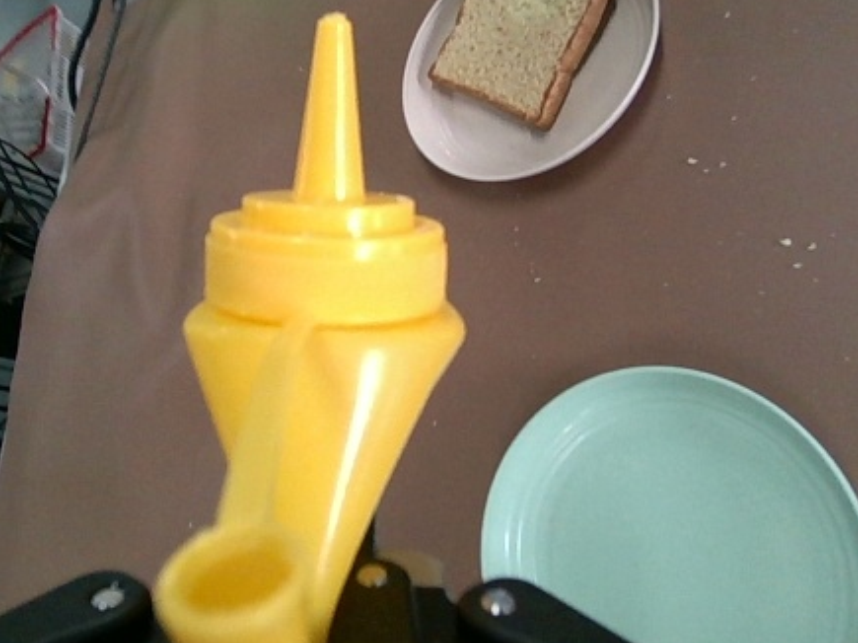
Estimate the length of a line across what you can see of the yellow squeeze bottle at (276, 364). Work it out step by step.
Actual span: about 4.3 cm
Opposite edges: (184, 329), (416, 418)
Span in pixels = sqrt((416 - 184)^2 + (418 - 329)^2) = 248 px
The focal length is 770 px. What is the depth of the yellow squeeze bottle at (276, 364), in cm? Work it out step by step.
Distance from the camera = focal length * actual span / span in pixels = 770 * 4.3 / 248 = 13.4 cm
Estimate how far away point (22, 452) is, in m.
0.794
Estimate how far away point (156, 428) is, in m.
0.681
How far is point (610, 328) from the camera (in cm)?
46.1
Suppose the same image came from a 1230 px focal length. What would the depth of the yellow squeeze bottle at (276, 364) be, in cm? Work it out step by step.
Distance from the camera = focal length * actual span / span in pixels = 1230 * 4.3 / 248 = 21.3 cm
